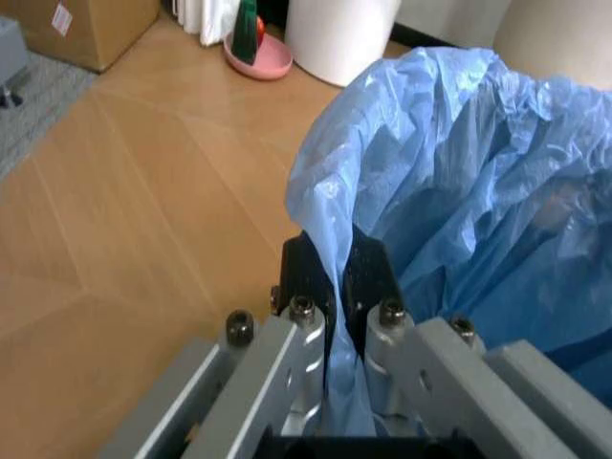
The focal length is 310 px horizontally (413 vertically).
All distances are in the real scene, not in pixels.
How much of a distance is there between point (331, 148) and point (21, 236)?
571mm

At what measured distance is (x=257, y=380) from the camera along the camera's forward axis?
0.235 feet

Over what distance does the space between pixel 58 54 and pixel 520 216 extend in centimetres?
95.1

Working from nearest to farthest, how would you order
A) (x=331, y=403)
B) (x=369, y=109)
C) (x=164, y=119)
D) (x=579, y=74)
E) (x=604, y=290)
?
(x=331, y=403), (x=369, y=109), (x=604, y=290), (x=164, y=119), (x=579, y=74)

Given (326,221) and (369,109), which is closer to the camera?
(326,221)

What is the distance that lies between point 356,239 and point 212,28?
38.16 inches

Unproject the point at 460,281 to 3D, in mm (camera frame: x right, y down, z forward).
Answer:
(113, 28, 220)

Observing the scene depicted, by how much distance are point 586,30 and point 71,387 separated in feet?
4.49

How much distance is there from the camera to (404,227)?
0.643 ft

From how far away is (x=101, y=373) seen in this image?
0.40 metres

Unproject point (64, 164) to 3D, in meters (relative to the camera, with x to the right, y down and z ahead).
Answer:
(-0.448, -0.090, 0.570)

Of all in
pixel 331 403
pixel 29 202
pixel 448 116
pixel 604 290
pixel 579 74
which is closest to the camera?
pixel 331 403

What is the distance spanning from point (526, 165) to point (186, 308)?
0.45 metres

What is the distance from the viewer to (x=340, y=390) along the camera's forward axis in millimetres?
100

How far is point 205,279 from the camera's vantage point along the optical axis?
0.51 m

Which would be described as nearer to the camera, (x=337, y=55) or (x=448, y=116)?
(x=448, y=116)

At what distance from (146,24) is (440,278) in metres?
1.00

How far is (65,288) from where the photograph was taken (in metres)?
0.45

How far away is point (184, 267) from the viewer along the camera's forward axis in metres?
0.52

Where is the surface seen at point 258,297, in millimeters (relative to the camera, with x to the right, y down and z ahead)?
(-76, 87, 521)

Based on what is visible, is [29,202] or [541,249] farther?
[29,202]

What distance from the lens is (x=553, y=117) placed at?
0.17 m

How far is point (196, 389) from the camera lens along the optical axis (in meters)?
0.08
